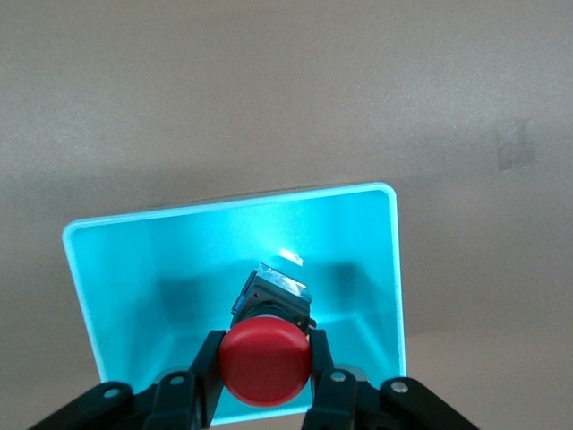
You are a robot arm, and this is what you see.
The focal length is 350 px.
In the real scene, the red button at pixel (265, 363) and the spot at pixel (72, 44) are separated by 201 mm, point to point.
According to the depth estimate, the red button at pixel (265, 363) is 142 mm from the camera.
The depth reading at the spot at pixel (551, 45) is 208 mm.
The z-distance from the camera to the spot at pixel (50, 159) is 206 mm.
